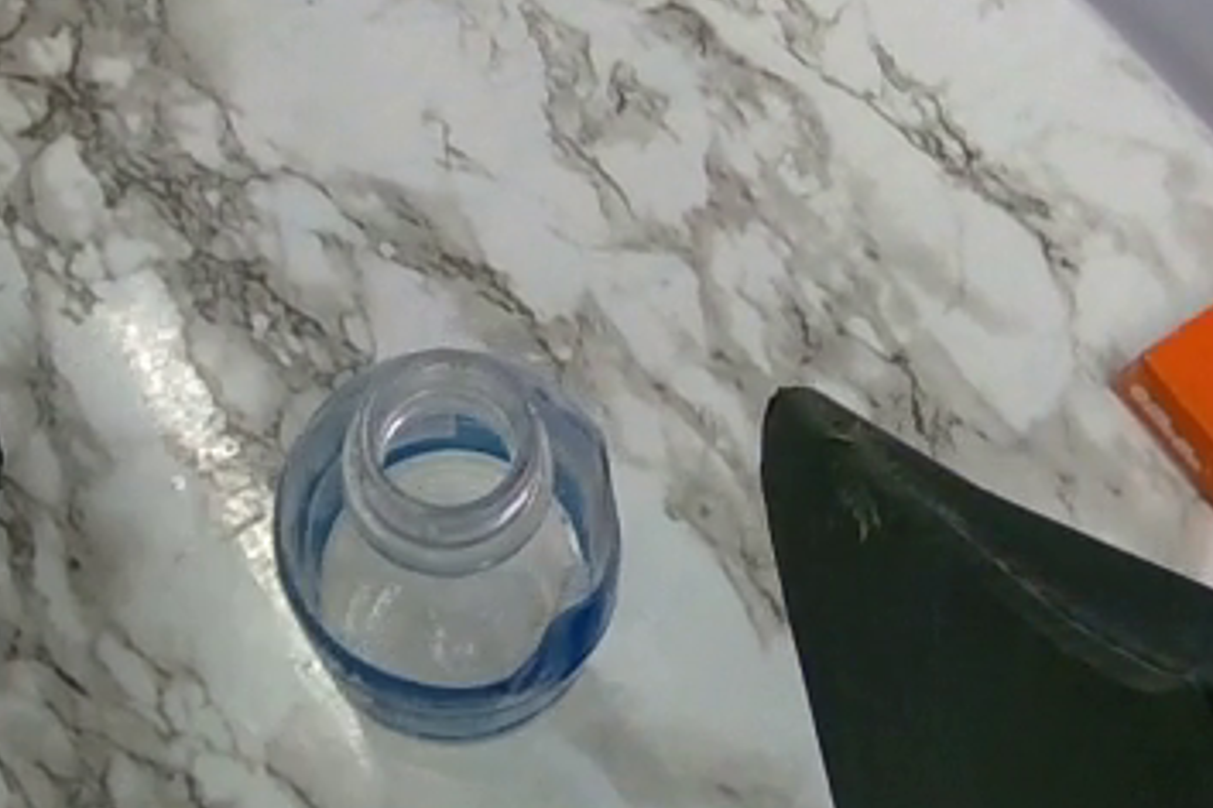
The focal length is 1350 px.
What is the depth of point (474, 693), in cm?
22.0
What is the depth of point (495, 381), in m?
0.196
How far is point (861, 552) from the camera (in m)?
0.114
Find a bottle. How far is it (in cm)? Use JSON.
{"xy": [443, 501], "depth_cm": 20.0}
